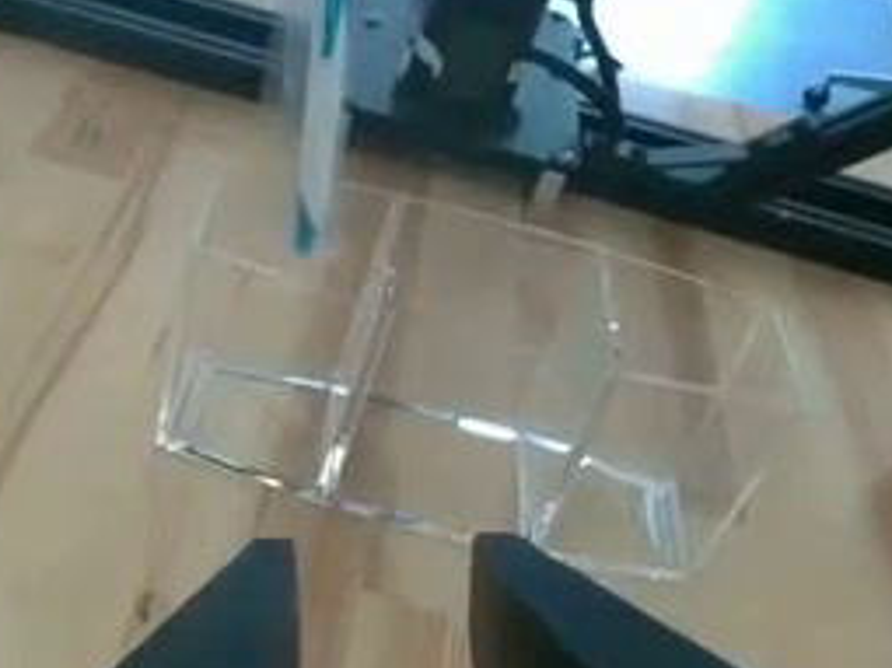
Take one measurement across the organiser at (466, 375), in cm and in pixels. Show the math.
True size ~ 23.2 cm
Edge pixels: (184, 305), (771, 451)
Size in the image = sqrt((771 - 184)**2 + (451 - 305)**2) = 605 px
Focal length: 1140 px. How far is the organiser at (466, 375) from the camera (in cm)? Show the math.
Depth = focal length * true size / size in the image = 1140 * 23.2 / 605 = 43.7 cm
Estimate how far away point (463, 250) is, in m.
0.501
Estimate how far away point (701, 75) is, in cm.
300.1
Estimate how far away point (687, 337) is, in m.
0.486
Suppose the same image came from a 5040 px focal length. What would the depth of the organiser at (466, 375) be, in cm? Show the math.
Depth = focal length * true size / size in the image = 5040 * 23.2 / 605 = 193.3 cm
